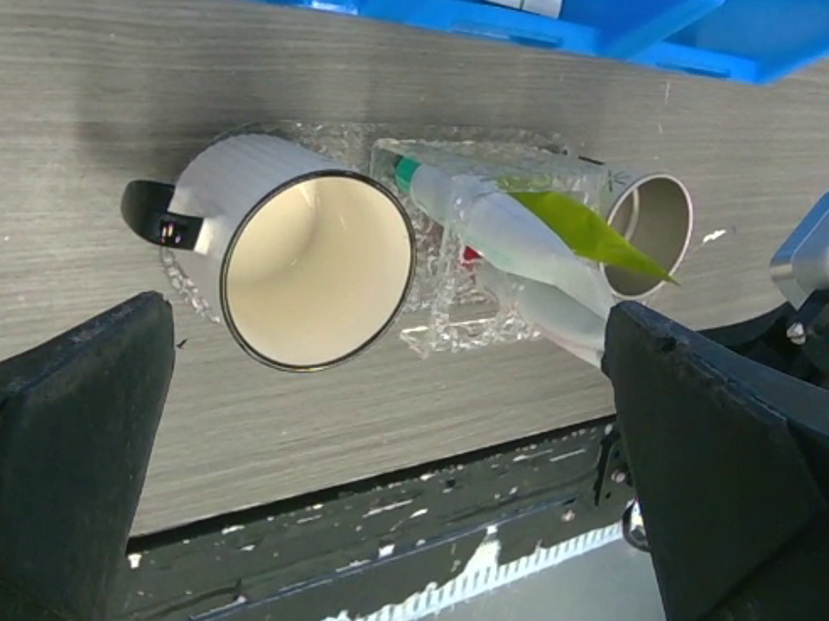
The white mug at (318, 270) sits 23 centimeters from the gripper's fingertips.
